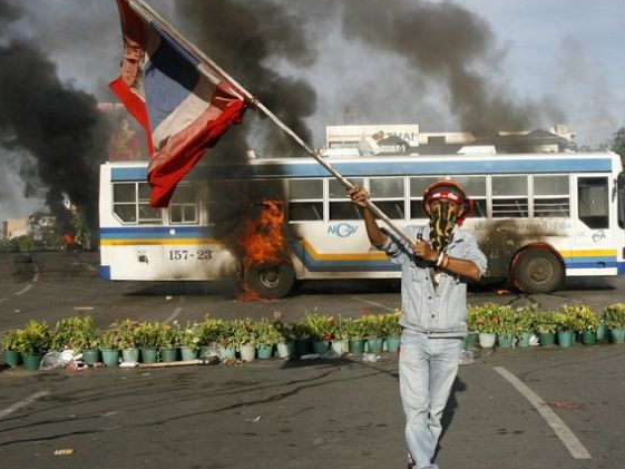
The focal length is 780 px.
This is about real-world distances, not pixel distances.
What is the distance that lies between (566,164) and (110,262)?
1084 centimetres

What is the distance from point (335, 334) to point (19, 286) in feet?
55.5

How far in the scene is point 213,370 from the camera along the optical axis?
9.16 meters

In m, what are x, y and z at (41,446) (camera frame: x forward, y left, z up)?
(5.98, 2.04, -1.60)

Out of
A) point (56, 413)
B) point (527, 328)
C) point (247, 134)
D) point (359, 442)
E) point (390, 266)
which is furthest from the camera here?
point (247, 134)

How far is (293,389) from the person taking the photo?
25.9ft

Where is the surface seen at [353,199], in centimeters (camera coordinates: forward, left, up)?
(500, -26, 22)

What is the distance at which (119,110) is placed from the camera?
42.4 metres

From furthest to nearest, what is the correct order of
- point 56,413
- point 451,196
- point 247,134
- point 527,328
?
1. point 247,134
2. point 527,328
3. point 56,413
4. point 451,196

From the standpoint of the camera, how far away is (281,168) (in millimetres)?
18140

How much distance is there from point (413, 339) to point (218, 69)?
2.63 meters

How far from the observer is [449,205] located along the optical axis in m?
4.84

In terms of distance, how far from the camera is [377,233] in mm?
4838

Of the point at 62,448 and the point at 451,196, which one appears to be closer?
the point at 451,196

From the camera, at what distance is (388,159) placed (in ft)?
59.6

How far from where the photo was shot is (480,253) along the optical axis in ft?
16.1

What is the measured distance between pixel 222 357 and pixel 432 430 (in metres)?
5.23

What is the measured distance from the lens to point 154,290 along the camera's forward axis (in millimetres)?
21480

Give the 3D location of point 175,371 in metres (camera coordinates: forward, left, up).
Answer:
(9.18, 1.60, -1.60)

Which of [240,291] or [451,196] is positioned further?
[240,291]

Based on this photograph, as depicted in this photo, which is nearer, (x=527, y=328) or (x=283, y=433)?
(x=283, y=433)

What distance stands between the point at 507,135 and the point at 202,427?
89.9ft

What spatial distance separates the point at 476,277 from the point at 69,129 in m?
33.8
